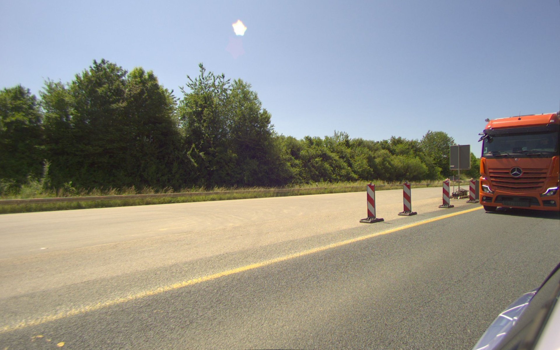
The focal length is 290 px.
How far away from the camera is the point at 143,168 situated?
90.9 ft

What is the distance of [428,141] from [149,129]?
74478 millimetres

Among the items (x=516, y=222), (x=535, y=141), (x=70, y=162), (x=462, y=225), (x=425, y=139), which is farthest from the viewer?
(x=425, y=139)

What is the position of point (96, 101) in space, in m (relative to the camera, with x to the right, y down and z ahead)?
(-15.89, -5.93, 25.57)

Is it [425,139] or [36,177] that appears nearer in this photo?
[36,177]

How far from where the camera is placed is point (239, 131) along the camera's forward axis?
3590 centimetres

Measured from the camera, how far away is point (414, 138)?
73.4 meters

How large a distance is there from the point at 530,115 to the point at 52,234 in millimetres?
16796

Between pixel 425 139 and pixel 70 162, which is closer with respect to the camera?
pixel 70 162

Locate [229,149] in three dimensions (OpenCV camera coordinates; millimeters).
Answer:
(-5196, -2350, 32499)

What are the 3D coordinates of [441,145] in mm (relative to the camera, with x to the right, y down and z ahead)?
(44955, -6699, 78630)

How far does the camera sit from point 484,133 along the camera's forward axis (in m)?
11.9

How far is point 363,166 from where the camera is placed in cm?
4769

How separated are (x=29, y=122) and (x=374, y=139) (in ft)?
167

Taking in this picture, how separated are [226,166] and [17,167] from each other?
17.5 metres

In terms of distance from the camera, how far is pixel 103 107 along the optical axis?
84.0 ft

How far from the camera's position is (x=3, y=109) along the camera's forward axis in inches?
935

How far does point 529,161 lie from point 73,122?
29.5 metres

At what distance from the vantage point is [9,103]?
24279 millimetres

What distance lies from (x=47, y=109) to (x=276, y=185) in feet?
77.6

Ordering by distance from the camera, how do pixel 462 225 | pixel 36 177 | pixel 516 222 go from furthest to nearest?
pixel 36 177
pixel 516 222
pixel 462 225

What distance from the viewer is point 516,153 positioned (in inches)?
427

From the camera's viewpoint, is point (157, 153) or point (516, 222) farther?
point (157, 153)
